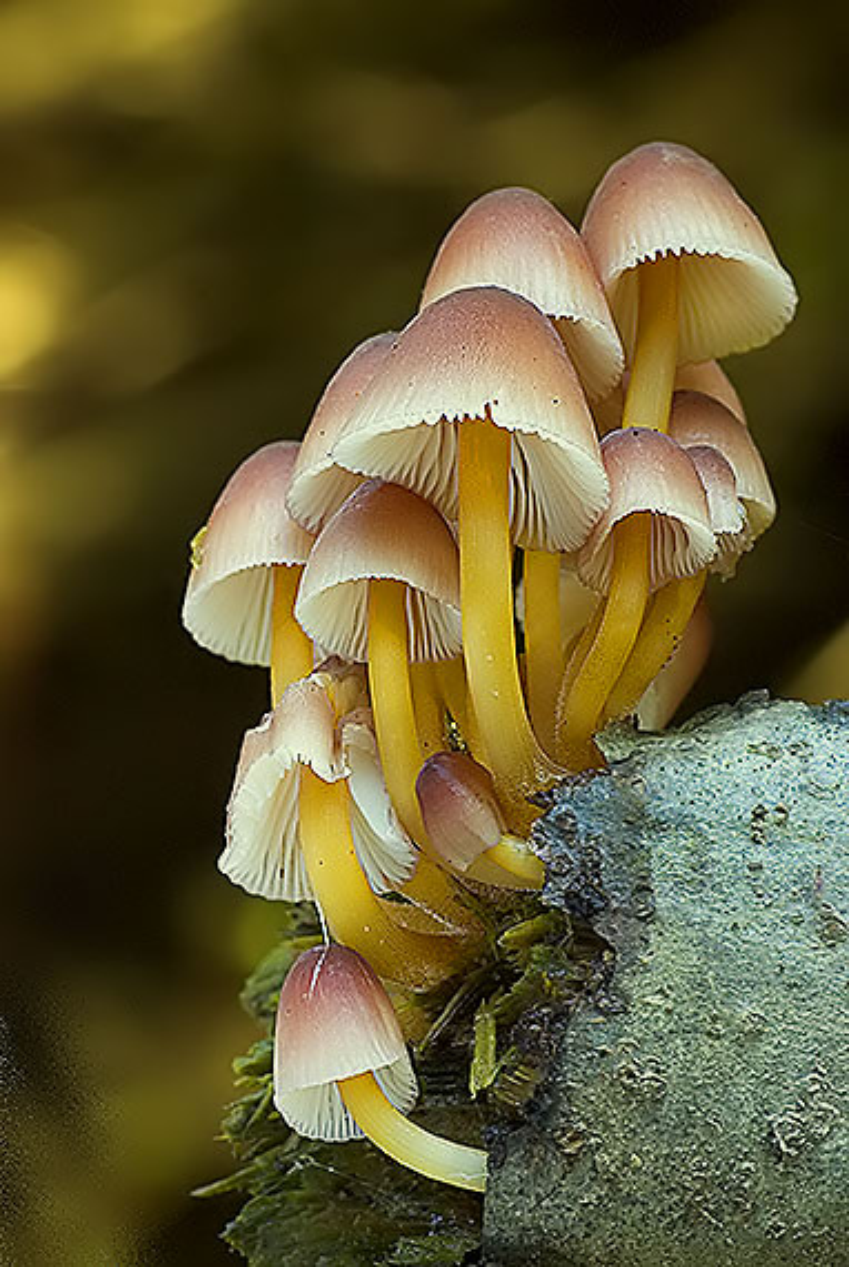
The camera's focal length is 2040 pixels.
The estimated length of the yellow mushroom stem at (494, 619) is 0.026 metres.
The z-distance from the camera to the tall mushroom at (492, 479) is 0.128 metres.
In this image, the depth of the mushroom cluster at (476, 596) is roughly 0.128 metres.
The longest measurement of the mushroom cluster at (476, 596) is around 0.067 metres.
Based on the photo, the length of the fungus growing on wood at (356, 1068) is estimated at 0.017 metres.
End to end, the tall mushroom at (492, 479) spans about 0.033 metres.
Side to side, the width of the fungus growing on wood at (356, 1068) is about 0.009 metres.
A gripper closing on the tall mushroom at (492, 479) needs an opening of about 0.016 metres.
